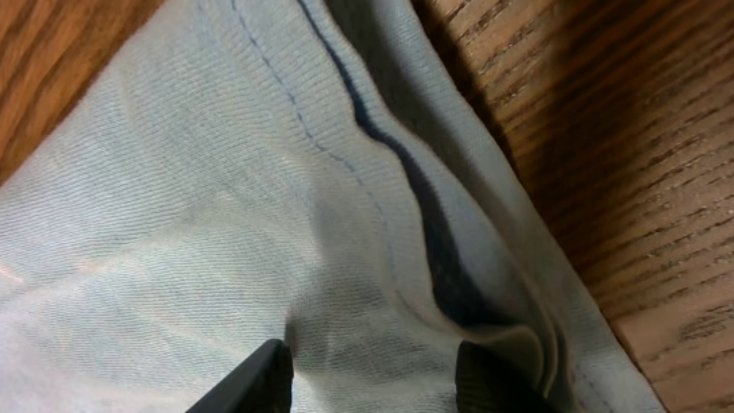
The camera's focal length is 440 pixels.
<question>Relative to the camera, is the spot at pixel (177, 143) nearer than the spot at pixel (582, 68)?</question>
<answer>no</answer>
<question>Does the spot at pixel (420, 220) fall at a range of less than 3 cm from the camera?</question>
<answer>no</answer>
<question>I need the actual distance from the spot at pixel (420, 220) to the spot at pixel (582, 68), not the on-screen one. A rough figure will do.</question>
<answer>4 cm</answer>
<question>Measure the straight-line distance from the spot at pixel (261, 406) to the spot at pixel (97, 56). A rough figure will do.</question>
<answer>8 cm</answer>
